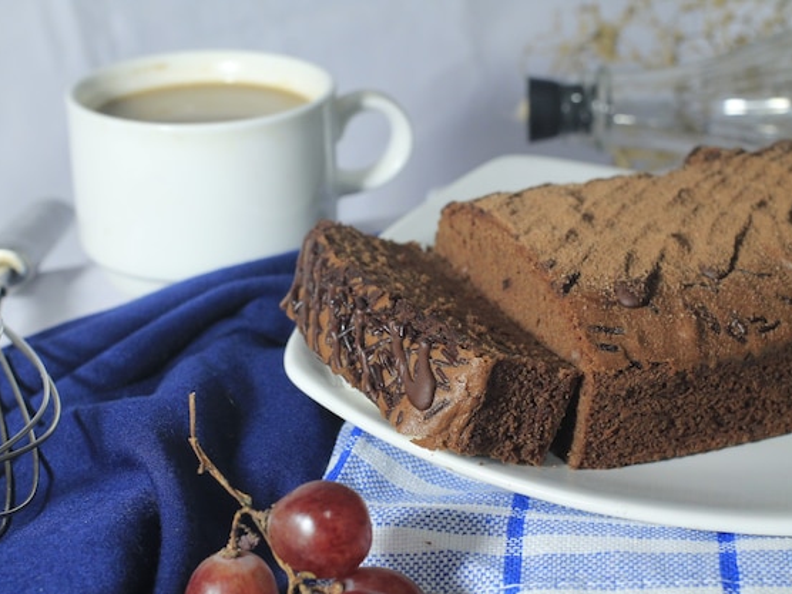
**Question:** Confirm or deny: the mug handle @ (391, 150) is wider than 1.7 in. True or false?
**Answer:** false

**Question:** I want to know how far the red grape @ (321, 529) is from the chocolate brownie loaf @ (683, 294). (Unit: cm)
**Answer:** approx 12 cm

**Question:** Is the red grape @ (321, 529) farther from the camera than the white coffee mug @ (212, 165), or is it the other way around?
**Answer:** The white coffee mug is the more distant one.

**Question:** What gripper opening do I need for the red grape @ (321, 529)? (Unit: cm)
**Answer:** Probably around 2 cm.

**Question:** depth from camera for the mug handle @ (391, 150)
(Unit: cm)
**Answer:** Close to 62 cm.

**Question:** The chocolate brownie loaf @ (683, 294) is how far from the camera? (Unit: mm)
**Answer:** About 468 mm.

